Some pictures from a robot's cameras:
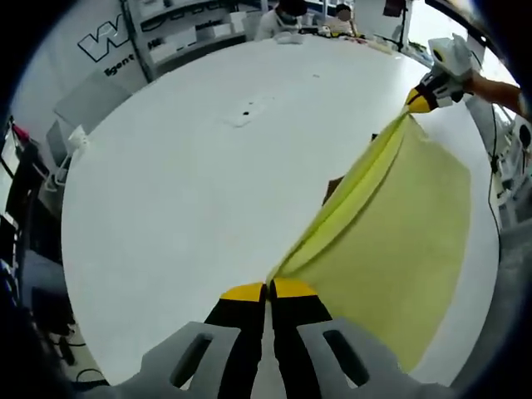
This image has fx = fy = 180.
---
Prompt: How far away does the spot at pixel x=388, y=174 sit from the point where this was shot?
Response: 16.3cm

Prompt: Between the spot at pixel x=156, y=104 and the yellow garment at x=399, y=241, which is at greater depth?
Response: The spot at pixel x=156, y=104

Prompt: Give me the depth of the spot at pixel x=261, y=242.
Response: 16.0cm

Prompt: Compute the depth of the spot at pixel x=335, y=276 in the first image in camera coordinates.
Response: 12.3cm

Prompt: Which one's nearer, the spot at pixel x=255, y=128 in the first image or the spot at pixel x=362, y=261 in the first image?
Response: The spot at pixel x=362, y=261 in the first image

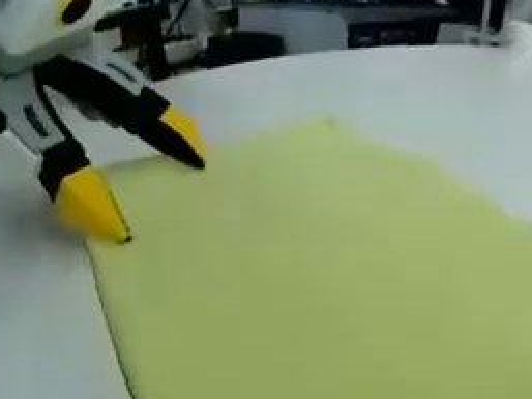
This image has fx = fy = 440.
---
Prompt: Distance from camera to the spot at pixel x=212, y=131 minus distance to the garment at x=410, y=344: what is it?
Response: 23.5cm

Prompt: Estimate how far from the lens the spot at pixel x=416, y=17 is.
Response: 212.3cm

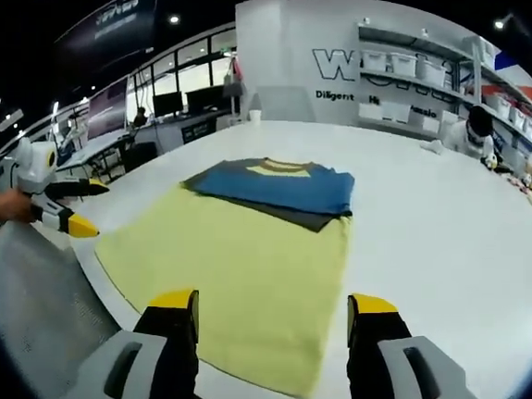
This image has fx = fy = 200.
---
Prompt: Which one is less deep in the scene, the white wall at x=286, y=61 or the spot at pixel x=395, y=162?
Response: The spot at pixel x=395, y=162

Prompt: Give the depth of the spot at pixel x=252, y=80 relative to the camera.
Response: 240.8cm

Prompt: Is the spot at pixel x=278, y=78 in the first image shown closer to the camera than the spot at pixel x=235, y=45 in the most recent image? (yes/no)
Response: Yes

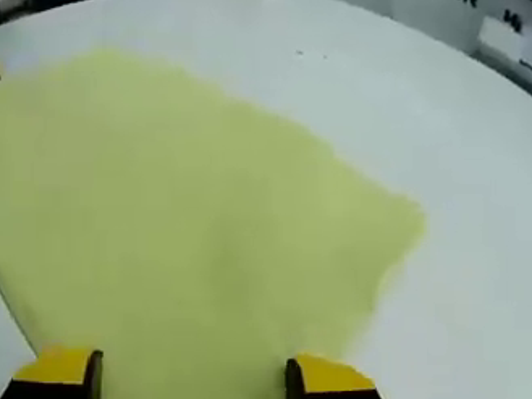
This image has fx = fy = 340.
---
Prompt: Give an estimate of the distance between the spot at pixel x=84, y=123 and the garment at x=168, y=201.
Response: 10.6cm

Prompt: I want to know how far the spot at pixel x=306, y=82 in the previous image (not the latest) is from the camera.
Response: 232.9cm

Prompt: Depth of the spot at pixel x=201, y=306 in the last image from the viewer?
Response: 14.4cm

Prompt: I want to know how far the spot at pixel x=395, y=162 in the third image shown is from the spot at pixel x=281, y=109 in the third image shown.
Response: 99.0cm

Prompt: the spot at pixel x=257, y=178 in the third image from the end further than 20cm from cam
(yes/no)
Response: Yes

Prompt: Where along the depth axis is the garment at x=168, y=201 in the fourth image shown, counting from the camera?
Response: 18.3cm

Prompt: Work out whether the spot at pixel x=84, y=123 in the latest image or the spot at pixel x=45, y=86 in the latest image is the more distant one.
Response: The spot at pixel x=45, y=86 in the latest image

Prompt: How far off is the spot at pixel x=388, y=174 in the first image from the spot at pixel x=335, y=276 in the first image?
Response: 12.7cm

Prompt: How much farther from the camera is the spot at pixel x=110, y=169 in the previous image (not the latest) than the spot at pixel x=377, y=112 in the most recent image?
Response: 285.9cm

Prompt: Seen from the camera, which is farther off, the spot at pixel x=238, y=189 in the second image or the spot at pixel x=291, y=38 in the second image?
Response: The spot at pixel x=291, y=38 in the second image

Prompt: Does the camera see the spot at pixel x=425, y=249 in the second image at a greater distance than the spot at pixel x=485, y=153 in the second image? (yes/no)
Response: No

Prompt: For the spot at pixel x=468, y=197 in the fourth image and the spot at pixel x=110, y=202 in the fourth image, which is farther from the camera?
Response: The spot at pixel x=468, y=197 in the fourth image

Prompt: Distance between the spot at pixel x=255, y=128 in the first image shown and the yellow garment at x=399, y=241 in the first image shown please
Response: 22.9cm

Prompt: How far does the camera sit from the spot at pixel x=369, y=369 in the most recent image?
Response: 13.8cm

